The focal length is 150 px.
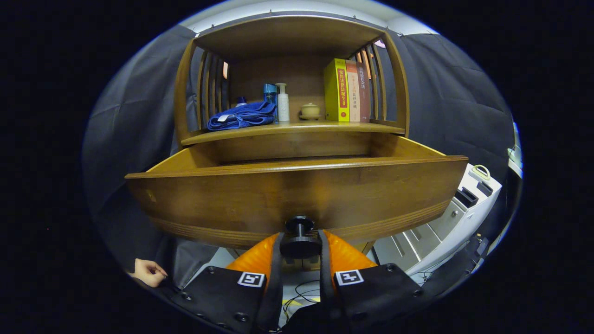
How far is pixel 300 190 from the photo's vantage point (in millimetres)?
144

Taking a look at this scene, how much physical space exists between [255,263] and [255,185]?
0.081 meters

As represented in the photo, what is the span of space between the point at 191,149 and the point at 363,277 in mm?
439

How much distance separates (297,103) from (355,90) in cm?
27.5

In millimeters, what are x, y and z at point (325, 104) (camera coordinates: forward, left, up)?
(627, -109, 364)

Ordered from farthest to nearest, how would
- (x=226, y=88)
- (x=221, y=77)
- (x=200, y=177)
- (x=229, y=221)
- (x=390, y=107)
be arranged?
(x=390, y=107) → (x=226, y=88) → (x=221, y=77) → (x=229, y=221) → (x=200, y=177)

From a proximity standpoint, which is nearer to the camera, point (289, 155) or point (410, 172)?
point (410, 172)

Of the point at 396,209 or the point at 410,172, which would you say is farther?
the point at 396,209

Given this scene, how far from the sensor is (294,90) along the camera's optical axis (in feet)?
1.939

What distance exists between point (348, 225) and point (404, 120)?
0.338 meters

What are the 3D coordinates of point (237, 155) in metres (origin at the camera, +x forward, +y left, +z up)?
(0.475, 0.214, 0.069)

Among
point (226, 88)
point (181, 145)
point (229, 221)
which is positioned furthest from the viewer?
point (226, 88)

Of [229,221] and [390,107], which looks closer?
[229,221]

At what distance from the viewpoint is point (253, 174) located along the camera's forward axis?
135mm

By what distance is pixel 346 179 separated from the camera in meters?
0.142

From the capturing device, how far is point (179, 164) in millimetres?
275

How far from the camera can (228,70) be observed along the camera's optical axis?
1.594ft

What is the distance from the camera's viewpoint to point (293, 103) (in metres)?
0.619

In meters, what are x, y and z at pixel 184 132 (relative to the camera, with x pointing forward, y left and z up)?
(0.304, 0.315, 0.124)

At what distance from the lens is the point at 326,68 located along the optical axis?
0.503 meters

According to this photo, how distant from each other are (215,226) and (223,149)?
37.6 cm

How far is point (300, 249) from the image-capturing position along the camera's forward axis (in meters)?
0.112

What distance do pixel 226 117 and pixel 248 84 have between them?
1.121 feet
